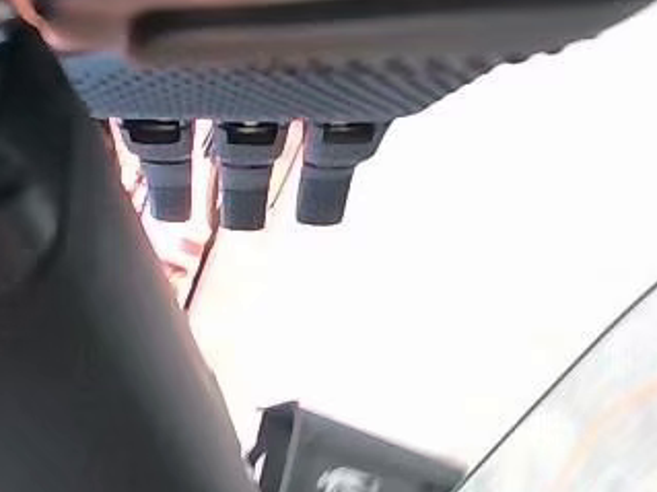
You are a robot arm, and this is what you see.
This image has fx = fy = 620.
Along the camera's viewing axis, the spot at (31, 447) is 7.0 centimetres out.
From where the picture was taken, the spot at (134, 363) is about 7.6 centimetres away.
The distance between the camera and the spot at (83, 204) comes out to 6.6 centimetres.
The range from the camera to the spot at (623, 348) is 39.1 centimetres.
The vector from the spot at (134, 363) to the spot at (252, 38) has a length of 4.2 centimetres.
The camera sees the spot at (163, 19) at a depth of 6.1 centimetres.
